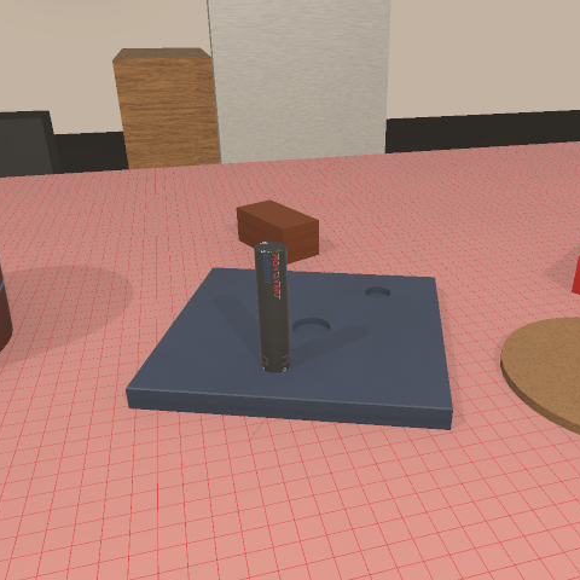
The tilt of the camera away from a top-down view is 64°.
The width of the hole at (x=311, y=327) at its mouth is 0.7 inches.
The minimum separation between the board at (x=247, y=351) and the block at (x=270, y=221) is 1.1 inches.
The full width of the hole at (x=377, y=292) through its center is 0.5 inches.
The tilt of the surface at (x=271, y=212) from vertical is 90°.
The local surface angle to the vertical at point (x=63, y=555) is 90°.
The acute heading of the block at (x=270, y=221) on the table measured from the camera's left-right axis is 55°.
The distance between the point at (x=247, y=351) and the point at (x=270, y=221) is 5.0 inches.
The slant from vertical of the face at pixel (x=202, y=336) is 90°.
